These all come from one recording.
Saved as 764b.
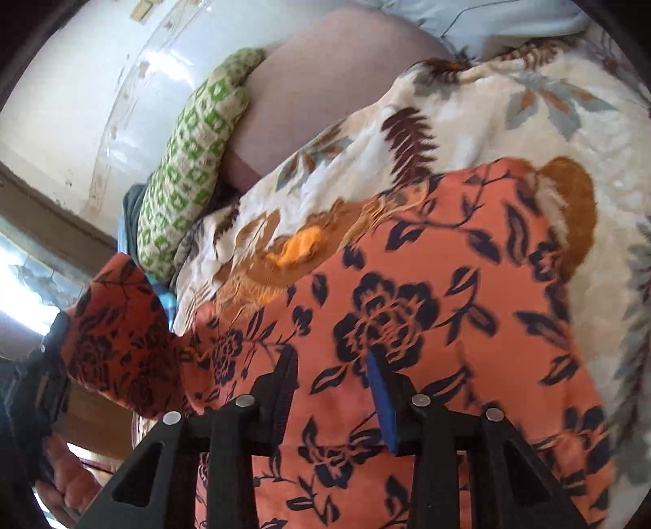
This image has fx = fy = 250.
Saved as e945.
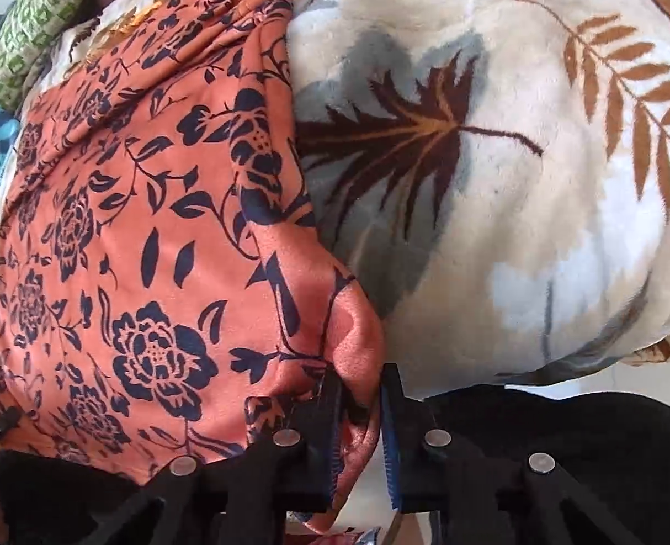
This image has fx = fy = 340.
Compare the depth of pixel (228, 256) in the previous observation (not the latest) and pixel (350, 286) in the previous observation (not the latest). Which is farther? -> I think pixel (228, 256) in the previous observation (not the latest).
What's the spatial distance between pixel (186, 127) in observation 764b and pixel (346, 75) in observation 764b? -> Straight line: 30.2 centimetres.
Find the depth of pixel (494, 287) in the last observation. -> It's 12.3 centimetres away.
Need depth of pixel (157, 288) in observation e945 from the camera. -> 16.5 centimetres.
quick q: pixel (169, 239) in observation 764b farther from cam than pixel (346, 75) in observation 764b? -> yes
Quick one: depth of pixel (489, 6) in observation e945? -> I'd say 13.3 centimetres.
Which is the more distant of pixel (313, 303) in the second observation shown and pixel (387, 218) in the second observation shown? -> Pixel (387, 218) in the second observation shown.
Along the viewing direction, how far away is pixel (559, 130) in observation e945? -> 11.7 centimetres, roughly.
